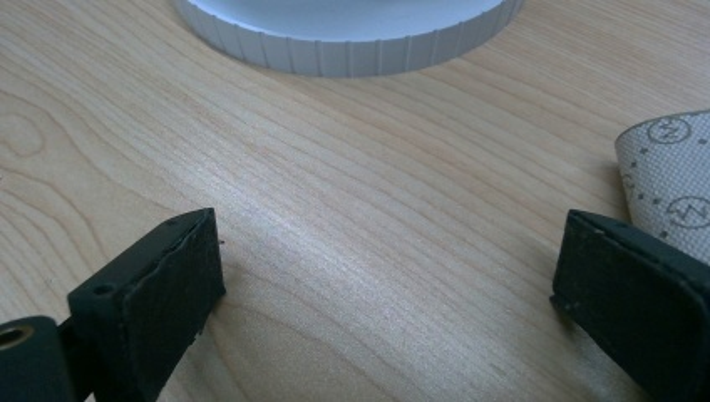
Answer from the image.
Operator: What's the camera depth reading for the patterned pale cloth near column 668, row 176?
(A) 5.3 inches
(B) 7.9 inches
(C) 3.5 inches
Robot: (C)
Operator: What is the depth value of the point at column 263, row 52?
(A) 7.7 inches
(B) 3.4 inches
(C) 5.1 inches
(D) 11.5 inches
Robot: (C)
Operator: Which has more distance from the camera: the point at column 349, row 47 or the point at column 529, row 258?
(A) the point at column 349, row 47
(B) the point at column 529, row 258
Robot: (A)
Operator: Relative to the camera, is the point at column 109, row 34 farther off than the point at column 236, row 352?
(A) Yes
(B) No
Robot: (A)
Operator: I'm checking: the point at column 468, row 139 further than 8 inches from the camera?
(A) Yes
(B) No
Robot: (B)
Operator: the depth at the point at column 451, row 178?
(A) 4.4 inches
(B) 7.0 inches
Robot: (A)
